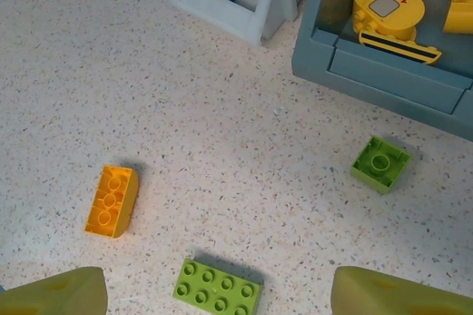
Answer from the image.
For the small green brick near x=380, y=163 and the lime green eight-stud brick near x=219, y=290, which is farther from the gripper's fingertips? the small green brick
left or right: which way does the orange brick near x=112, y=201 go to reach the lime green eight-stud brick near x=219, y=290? right
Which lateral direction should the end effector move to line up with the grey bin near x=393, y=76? right
